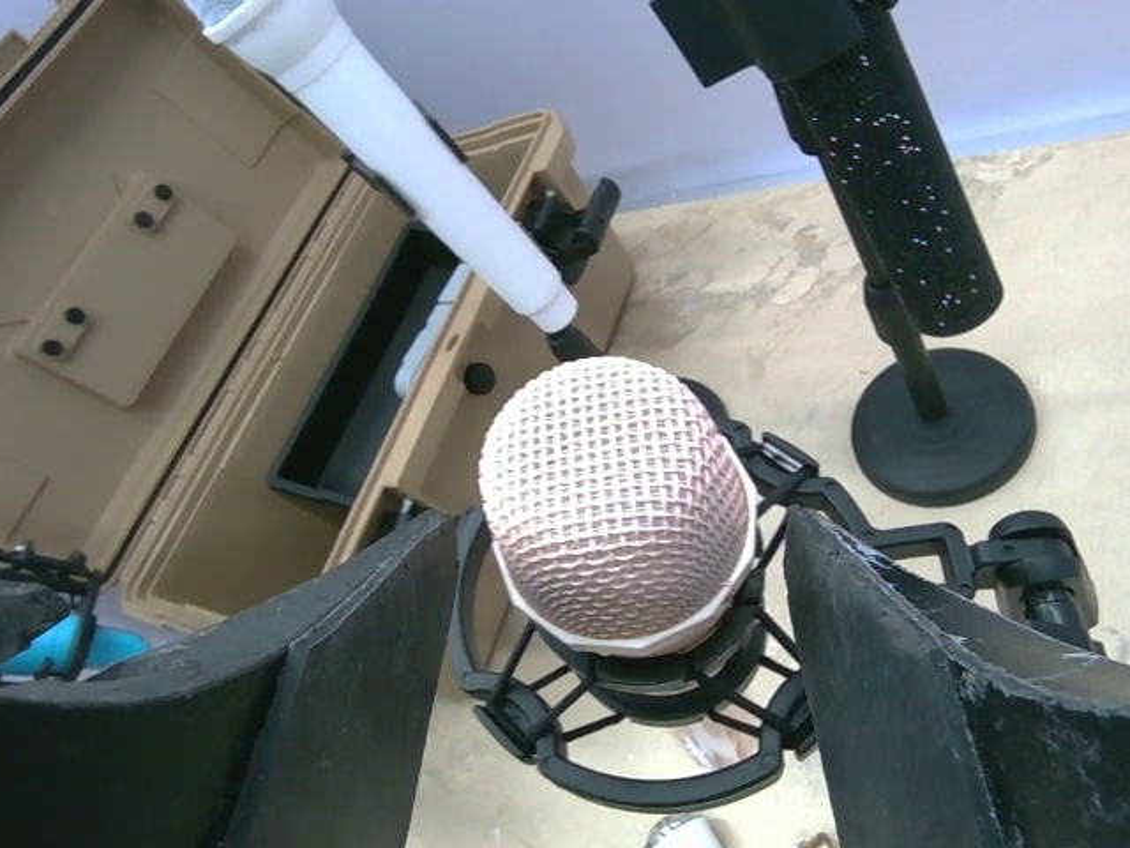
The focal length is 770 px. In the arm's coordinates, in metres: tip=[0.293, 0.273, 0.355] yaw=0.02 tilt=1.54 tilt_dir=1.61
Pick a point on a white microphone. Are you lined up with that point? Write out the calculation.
White microphone: pixel (620, 495)
Going straight down, the gripper lands at: (611, 570)
Offset right in the picture ≈ 0.019 m
Offset up in the picture ≈ -0.007 m (measured parallel to the ground, though from here the point appears above the landing spot)
Picture right, in the arm's axes = (cos(yaw), sin(yaw)) = (cos(0.02), sin(0.02)) = (1.000, 0.020)
Picture up, in the arm's axes = (-sin(yaw), cos(yaw)) = (-0.020, 1.000)
Move = offset right × picture right + offset up × picture up = 0.019 × (1.000, 0.020) + (-0.007) × (-0.020, 1.000) = (0.019, -0.007) m
Target = tip + move = (0.293, 0.273) + (0.019, -0.007) = (0.312, 0.266) m
Length of the move = √(0.019² + (-0.007)²) = 0.02025 m
Lined up (within 0.02 m)? 0.02025 ≥ 0.02, so no
